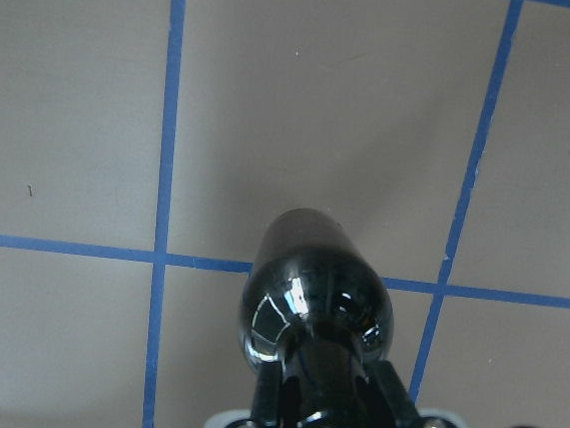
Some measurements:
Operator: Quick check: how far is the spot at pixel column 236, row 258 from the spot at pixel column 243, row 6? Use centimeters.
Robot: Approx. 19 centimeters
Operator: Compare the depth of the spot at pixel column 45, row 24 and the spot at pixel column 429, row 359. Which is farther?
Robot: The spot at pixel column 429, row 359
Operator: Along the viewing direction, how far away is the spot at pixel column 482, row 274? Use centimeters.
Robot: Approx. 40 centimeters
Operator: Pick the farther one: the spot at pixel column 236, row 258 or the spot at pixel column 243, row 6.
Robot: The spot at pixel column 236, row 258
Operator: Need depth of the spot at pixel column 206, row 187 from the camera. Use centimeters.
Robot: Approx. 37 centimeters
